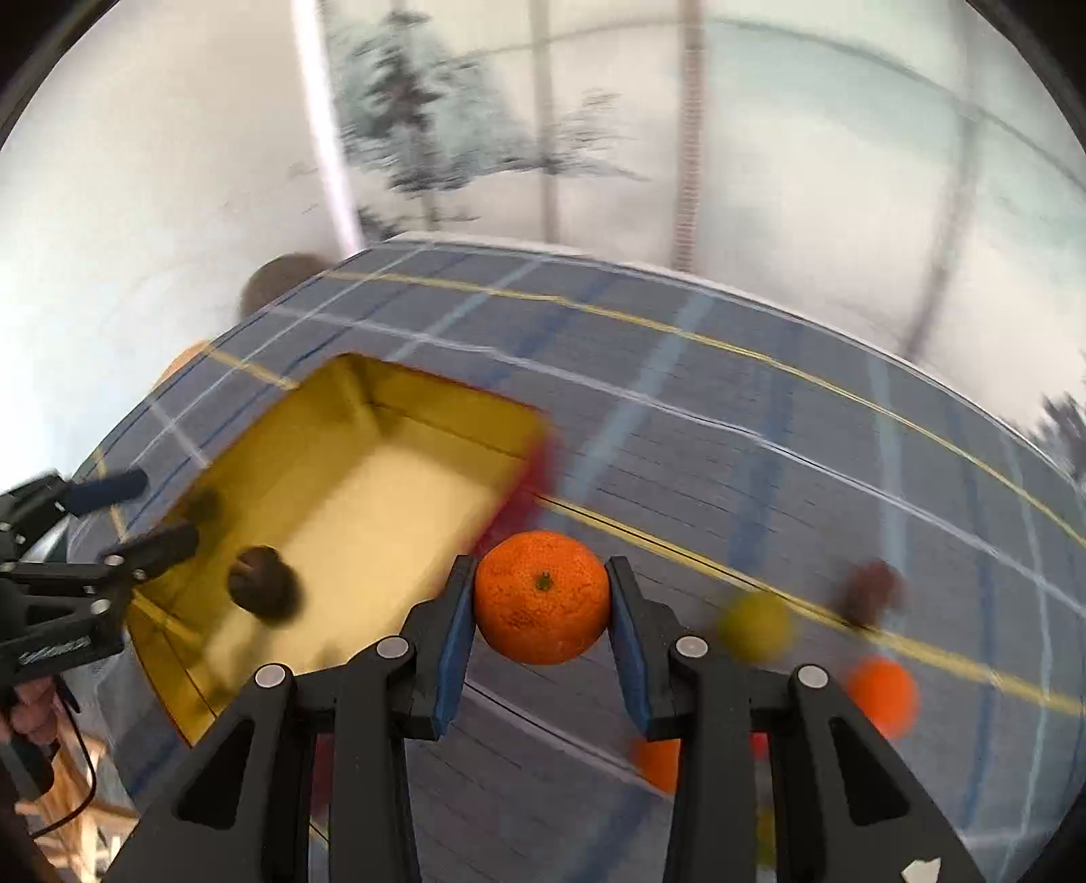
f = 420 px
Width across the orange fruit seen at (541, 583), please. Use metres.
0.035
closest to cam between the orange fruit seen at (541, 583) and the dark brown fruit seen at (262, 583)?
orange fruit
